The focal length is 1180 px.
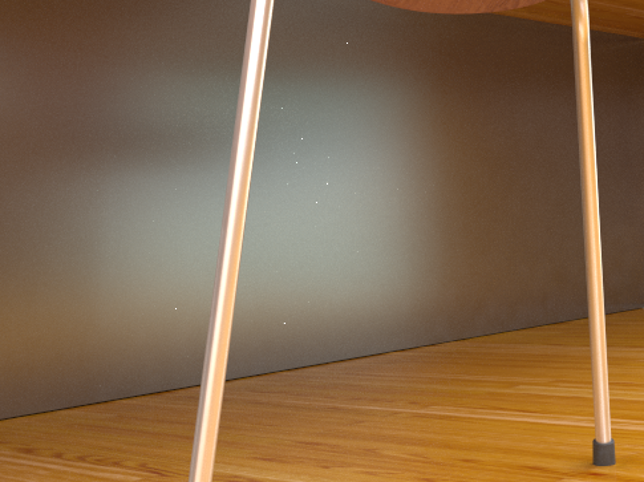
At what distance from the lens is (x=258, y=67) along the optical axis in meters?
0.62

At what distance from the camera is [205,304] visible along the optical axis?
1584 millimetres

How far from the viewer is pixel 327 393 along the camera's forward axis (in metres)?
1.41

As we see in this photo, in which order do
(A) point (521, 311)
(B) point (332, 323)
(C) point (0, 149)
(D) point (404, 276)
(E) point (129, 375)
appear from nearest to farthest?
1. (C) point (0, 149)
2. (E) point (129, 375)
3. (B) point (332, 323)
4. (D) point (404, 276)
5. (A) point (521, 311)

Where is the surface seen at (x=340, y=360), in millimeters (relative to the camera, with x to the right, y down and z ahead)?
(28, 180, 1770)

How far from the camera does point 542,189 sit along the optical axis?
7.01 ft

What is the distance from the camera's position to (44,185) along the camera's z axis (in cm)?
142

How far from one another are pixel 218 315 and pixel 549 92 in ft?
5.43

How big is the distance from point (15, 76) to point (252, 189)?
38cm

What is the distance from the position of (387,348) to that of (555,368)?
386 millimetres

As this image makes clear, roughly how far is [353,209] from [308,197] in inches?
3.7

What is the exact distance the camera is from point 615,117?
2.32 meters

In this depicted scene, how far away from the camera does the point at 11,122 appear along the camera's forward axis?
1.40m

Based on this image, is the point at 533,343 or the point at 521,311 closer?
the point at 533,343

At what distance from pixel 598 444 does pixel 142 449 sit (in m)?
0.44

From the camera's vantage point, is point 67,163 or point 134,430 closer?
point 134,430

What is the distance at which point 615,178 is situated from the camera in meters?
2.32

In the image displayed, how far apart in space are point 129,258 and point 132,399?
18 centimetres

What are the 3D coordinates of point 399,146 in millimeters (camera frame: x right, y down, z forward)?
(123, -149, 1867)

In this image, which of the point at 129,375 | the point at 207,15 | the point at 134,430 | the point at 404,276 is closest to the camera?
the point at 134,430

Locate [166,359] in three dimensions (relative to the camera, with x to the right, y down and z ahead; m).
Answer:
(-0.20, 0.15, 1.54)

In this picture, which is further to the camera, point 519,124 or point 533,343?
point 519,124

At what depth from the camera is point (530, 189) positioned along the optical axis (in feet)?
6.93
